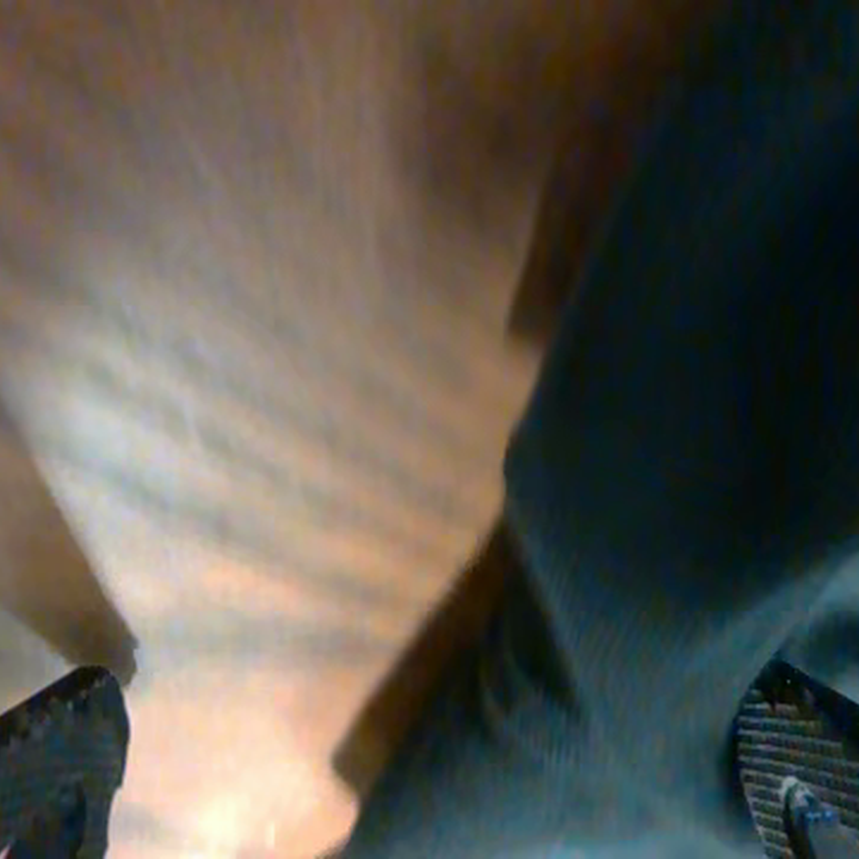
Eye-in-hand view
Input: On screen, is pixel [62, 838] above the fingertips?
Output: No.
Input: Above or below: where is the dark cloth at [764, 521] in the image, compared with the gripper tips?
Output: The dark cloth at [764, 521] appears above the gripper tips in the image.
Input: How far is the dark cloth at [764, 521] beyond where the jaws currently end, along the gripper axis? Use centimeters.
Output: Estimated 1.2 centimeters.
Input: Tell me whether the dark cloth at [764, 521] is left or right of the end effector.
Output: Easy: right.
